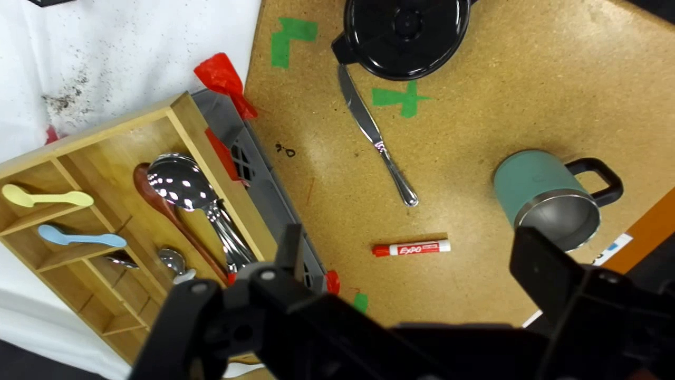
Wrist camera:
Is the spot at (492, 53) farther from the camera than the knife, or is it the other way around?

the knife

